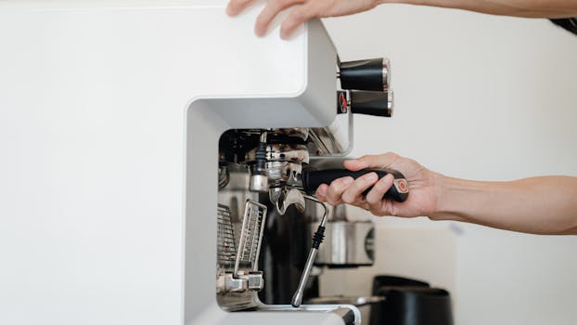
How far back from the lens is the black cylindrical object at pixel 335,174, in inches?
Approx. 51 inches.
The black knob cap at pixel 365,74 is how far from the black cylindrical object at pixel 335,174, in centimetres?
Approx. 12 centimetres.
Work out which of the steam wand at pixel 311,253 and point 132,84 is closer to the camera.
Point 132,84.
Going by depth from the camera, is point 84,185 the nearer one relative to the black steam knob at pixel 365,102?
Yes.
